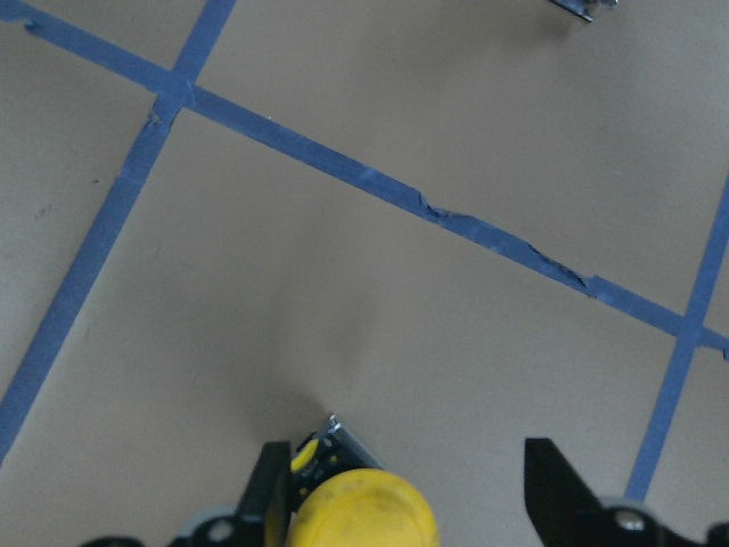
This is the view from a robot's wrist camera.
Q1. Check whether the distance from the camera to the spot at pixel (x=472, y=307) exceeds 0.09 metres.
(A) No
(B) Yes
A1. B

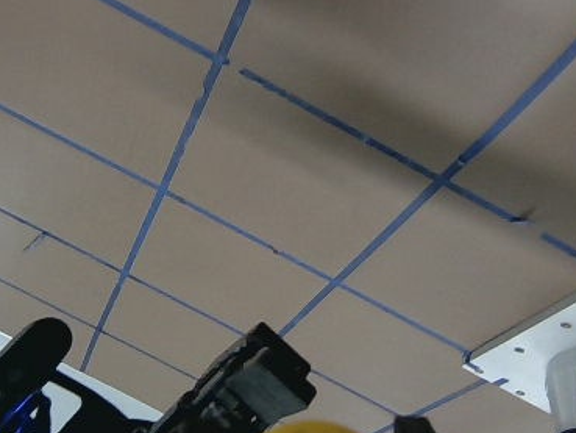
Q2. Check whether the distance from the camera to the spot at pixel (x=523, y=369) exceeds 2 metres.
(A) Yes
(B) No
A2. B

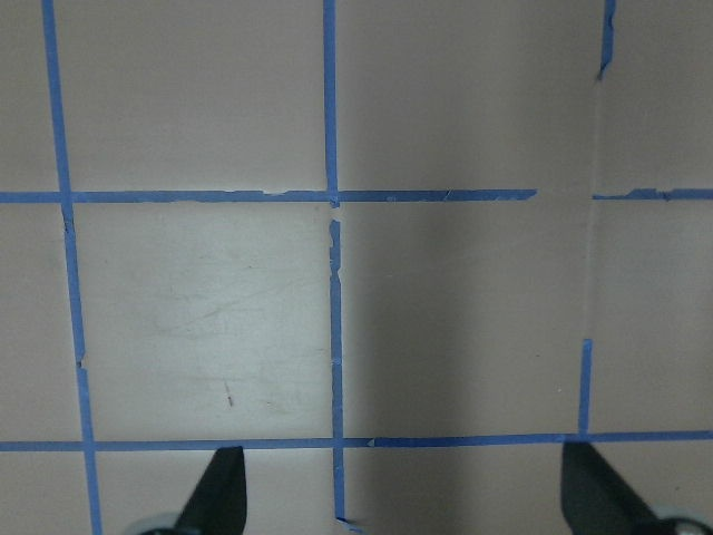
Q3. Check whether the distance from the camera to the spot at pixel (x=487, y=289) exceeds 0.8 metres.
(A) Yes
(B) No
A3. B

